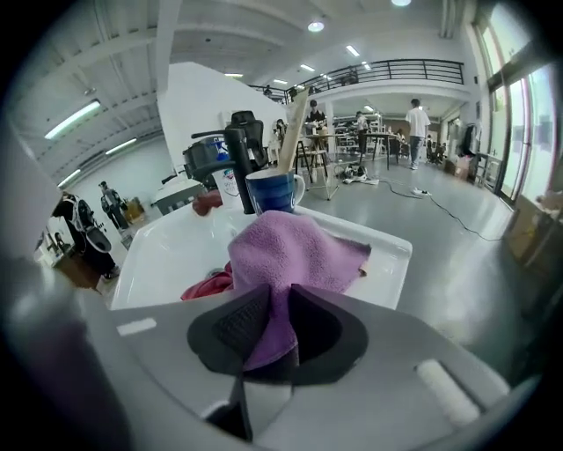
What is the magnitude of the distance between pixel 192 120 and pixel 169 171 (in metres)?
2.673

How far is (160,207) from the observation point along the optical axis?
848mm

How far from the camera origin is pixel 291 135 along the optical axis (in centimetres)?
16.9

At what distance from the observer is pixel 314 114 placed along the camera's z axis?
8.824 ft

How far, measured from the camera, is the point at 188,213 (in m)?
0.392

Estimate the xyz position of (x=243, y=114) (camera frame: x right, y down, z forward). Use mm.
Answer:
(-485, -1343, 1416)

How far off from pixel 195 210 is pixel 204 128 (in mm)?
3591

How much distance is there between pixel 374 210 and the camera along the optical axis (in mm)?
1075

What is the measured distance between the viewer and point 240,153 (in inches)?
9.12

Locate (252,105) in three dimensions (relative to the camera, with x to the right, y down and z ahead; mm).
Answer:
(-858, -3473, 3298)

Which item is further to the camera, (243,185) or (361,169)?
(361,169)

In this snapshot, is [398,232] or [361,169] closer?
[398,232]

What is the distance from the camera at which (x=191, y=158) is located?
232.4 cm

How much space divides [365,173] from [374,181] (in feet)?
0.590

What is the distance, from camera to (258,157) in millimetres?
1779

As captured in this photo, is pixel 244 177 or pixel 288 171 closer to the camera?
pixel 288 171

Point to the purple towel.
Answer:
(294, 251)

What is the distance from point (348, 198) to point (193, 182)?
156.6cm
